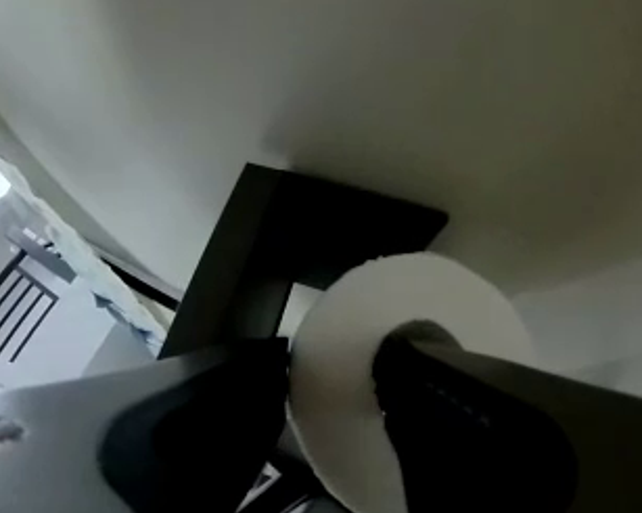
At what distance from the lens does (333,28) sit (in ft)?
0.227

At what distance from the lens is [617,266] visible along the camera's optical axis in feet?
0.375

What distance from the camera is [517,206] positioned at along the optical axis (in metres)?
0.105

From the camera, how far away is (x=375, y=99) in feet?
0.282

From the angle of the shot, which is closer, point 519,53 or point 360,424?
point 519,53

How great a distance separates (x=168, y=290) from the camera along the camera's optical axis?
78.4 cm

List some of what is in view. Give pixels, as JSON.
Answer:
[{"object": "roll", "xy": [408, 298]}]

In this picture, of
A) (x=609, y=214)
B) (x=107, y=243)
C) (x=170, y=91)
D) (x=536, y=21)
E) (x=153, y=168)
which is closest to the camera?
(x=536, y=21)

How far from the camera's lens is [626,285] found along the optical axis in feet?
0.410

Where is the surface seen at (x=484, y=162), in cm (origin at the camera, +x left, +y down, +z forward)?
(-5.4, -2.9, 9.2)

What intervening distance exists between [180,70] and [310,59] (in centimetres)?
5.7

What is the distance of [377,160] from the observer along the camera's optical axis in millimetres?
110

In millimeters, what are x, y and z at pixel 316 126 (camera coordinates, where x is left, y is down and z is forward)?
(2, -46, 105)

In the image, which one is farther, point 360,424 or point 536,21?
point 360,424

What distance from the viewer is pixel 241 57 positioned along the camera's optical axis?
8.8 centimetres

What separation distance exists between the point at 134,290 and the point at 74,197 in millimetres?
441

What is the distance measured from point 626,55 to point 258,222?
0.132m

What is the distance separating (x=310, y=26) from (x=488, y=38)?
0.047 meters
